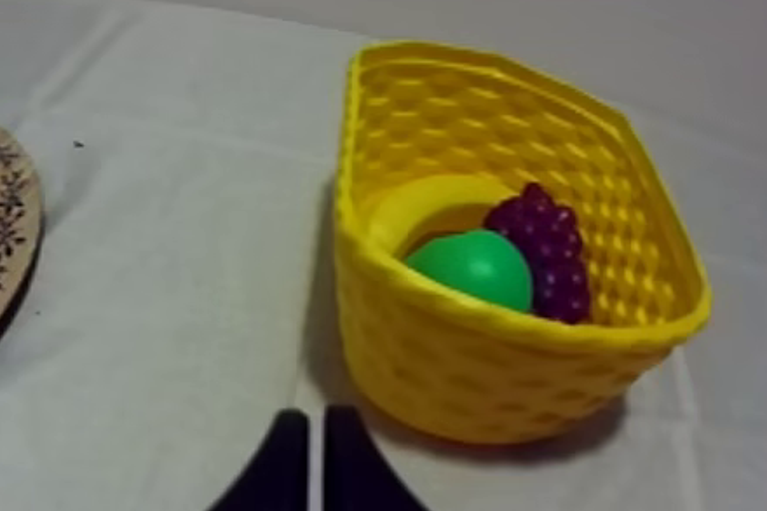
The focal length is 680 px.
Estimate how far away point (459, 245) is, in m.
0.338
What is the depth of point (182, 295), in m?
0.352
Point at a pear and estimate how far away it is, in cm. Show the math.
Location: (469, 269)
Edge pixels: (427, 242), (532, 284)
Apparent size = √((532 − 427)² + (284 − 242)²) = 113 px
True size ≈ 5.8 cm
Distance = focal length × true size ÷ apparent size = 680 × 5.8 ÷ 113 = 34.9 cm
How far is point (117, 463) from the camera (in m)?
0.276
